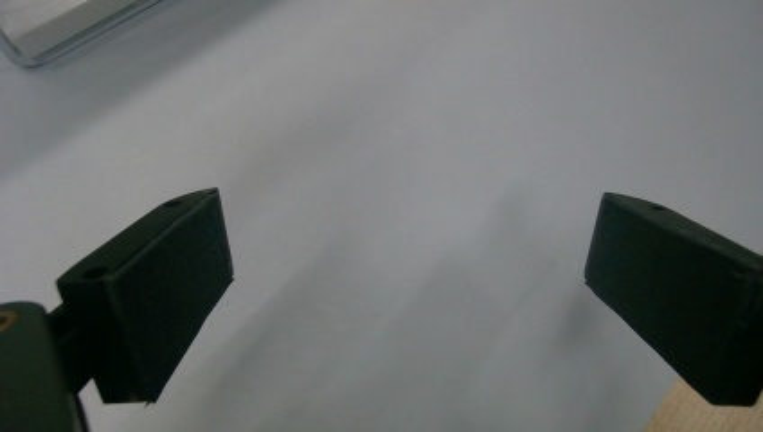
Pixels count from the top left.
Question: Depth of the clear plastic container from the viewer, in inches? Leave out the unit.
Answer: 6.3

